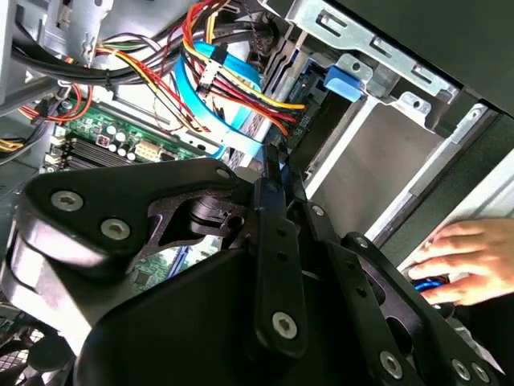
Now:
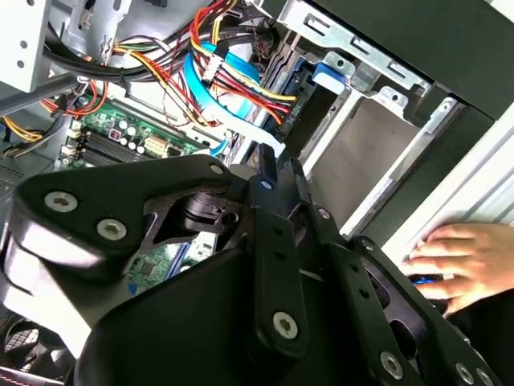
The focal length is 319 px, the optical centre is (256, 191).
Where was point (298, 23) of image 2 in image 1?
[309, 22]
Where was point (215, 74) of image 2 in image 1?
[212, 81]
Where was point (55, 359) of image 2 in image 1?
[46, 382]
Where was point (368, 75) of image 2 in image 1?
[385, 79]
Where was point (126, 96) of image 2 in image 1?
[113, 98]
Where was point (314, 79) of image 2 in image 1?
[326, 85]
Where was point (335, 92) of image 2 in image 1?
[349, 100]
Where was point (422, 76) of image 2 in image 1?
[451, 81]
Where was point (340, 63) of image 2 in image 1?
[356, 66]
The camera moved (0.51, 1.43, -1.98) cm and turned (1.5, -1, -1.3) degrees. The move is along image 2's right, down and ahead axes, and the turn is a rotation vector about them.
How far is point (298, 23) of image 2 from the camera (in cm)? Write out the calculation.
In image 1: (309, 22)
Lens distortion: small
Corrected for the turn = (309, 22) rotated by (-1.5, 1, 1.3) degrees = (318, 33)
Disparity in x = 318 - 298 = 20 px
Pixels from centre = 318 - 256 = 62 px
Depth = (focal length * move right - pixels from centre * move ahead) / disparity = (319 * 0.51 - 62 * (-1.98)) / 20 = (162.69 - (-122.76)) / 20 = 285.45 / 20 = 14.3 cm
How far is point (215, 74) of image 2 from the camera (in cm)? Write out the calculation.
In image 1: (212, 81)
Lens distortion: small
Corrected for the turn = (212, 81) rotated by (-1.5, 1, 1.3) degrees = (220, 90)
Disparity in y = 90 - 74 = 16 px
Pixels from centre = 90 - 191 = -101 px
Depth = (focal length * move down - pixels from centre * move ahead) / disparity = (319 * 1.43 - (-101) * (-1.98)) / 16 = (456.17 - 199.98) / 16 = 256.19 / 16 = 16.0 cm
